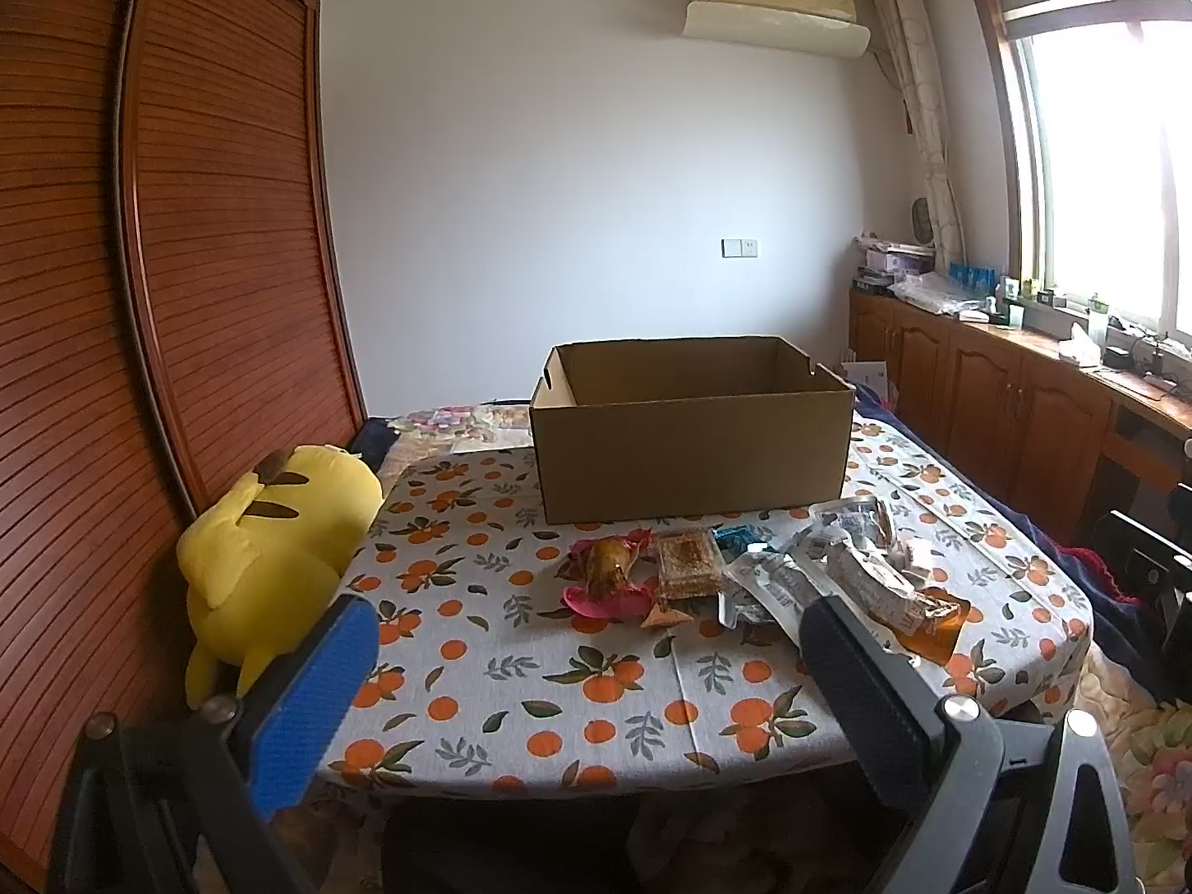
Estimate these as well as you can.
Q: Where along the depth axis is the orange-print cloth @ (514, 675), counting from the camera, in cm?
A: I'd say 32.2 cm.
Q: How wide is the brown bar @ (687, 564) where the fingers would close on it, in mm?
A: roughly 53 mm
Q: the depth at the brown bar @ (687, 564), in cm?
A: Estimated at 38.2 cm.
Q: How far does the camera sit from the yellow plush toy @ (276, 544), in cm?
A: 58.7 cm.
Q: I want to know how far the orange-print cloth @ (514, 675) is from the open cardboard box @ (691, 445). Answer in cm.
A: approx 25.0 cm
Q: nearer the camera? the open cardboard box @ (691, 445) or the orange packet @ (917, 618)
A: That would be the orange packet.
